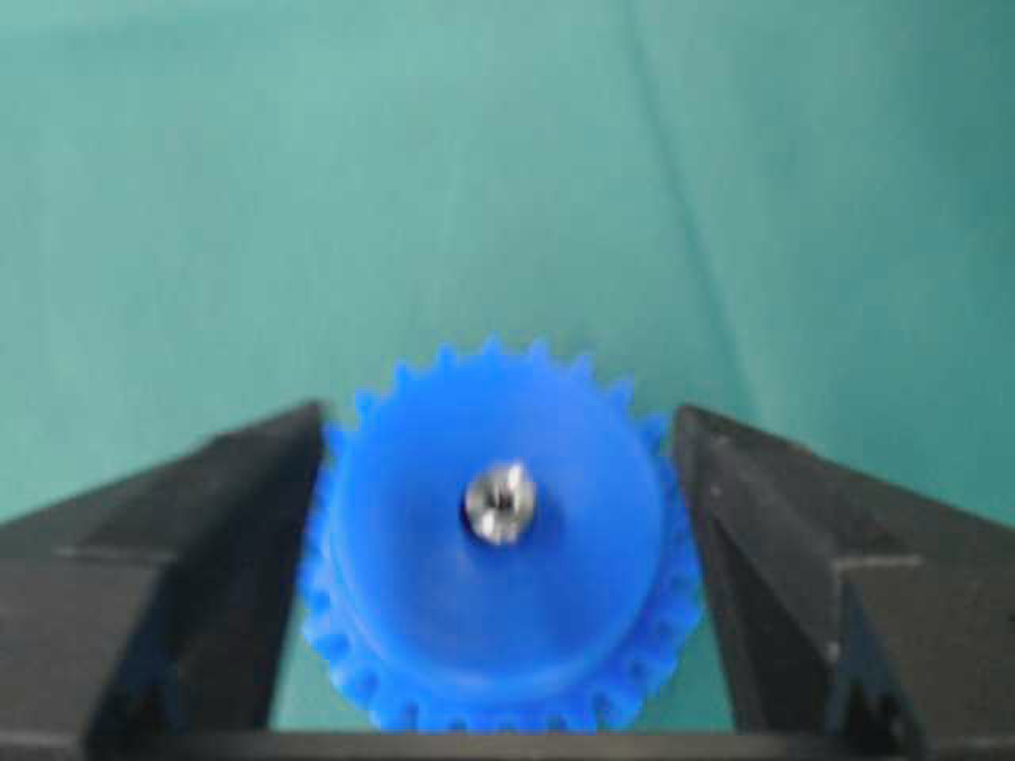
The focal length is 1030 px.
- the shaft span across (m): 0.012
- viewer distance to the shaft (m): 0.177
